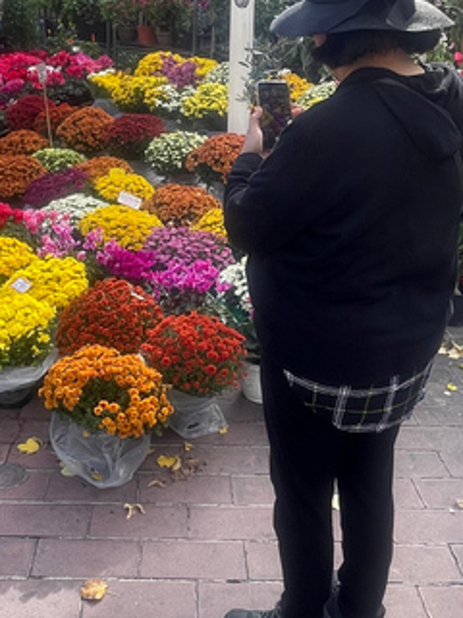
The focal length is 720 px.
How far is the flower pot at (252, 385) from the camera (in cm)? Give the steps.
Endpoints: (250, 361), (253, 403)
Actual span ≈ 22.5 cm
Span in pixels = √((253 - 250)² + (403 - 361)²) = 42 px
Distance = focal length × actual span / span in pixels = 720 × 22.5 / 42 = 385.7 cm
